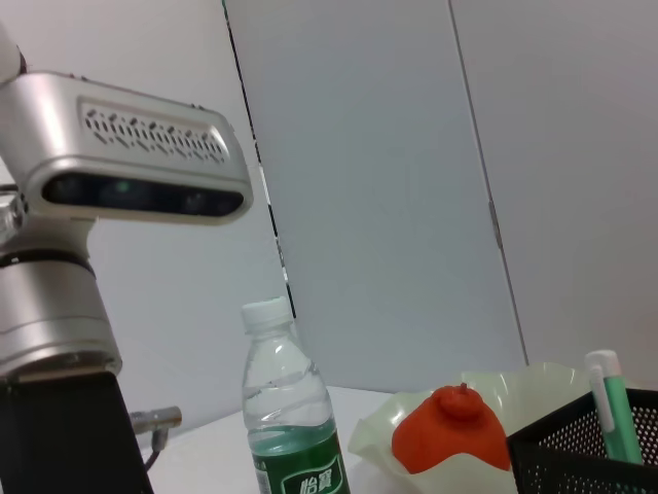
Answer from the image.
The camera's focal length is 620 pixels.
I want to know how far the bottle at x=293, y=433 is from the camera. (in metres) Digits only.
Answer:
0.404
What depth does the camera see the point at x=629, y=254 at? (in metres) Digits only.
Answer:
0.527
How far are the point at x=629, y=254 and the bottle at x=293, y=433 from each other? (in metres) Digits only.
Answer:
0.321
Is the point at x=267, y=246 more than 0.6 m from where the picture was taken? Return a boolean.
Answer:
true
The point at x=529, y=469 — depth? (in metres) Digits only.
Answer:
0.260
